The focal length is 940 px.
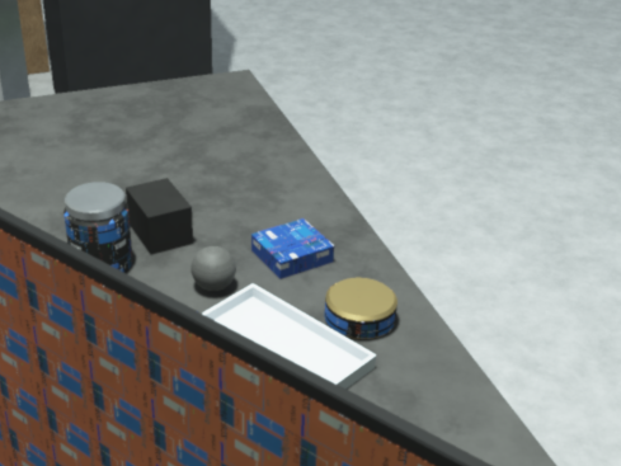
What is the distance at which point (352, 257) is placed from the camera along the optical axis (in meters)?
1.265

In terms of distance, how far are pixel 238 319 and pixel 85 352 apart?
598mm

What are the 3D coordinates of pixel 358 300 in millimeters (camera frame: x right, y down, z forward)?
(57, 80, 1125)

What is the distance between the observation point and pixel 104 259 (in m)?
1.174

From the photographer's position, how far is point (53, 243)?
51.6cm

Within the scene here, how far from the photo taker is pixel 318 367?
106.8cm

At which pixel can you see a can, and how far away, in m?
(361, 309), 1.110 m

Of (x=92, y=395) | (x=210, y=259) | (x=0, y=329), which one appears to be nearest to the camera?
(x=92, y=395)

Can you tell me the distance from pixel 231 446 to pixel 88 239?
71.4cm

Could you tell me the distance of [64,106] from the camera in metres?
1.636

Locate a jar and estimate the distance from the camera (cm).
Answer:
(99, 222), 114.7 cm

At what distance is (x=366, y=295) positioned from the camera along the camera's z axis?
3.721 ft

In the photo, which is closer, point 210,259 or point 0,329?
point 0,329

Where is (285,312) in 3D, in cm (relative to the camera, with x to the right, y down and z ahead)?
(-3.1, 9.7, 114.3)

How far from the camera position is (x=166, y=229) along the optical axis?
4.077 ft

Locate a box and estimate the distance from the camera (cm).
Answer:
[159,216], 122.6 cm

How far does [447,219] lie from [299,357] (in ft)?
5.454

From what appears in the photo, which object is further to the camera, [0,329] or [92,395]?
[0,329]

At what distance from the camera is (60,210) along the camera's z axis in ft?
4.396

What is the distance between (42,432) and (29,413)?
0.051 feet
